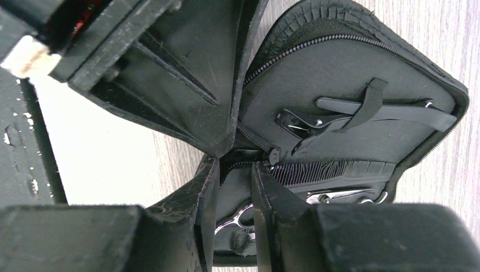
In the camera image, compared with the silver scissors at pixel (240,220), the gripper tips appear higher.
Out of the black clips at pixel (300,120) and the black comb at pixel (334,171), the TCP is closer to the black clips.
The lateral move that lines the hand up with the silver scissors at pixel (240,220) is 3 mm to the right.
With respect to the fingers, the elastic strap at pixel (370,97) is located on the right.
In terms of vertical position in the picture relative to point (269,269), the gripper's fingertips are further up.
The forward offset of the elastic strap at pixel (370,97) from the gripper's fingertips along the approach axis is 44 mm.
